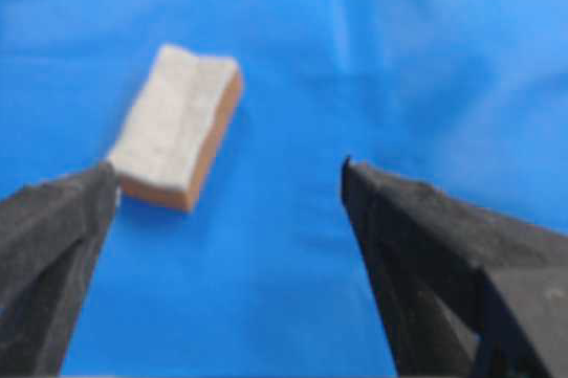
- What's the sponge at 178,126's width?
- 6 centimetres
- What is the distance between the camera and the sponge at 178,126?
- 42 centimetres
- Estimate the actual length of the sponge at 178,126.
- 11 centimetres
